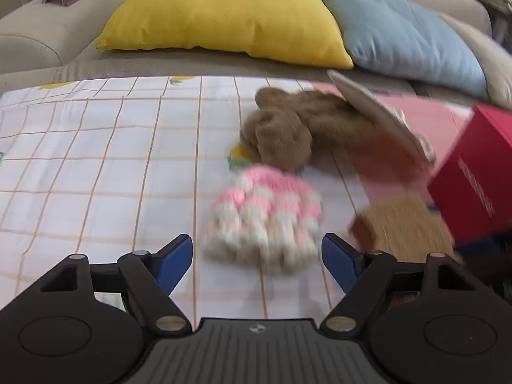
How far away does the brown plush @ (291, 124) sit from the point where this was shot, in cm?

25 cm

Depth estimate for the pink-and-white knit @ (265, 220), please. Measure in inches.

8 in

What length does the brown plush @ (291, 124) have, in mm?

122 mm

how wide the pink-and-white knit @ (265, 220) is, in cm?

8 cm

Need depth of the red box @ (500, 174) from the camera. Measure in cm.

19 cm

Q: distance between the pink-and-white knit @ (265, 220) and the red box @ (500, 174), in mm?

213 mm

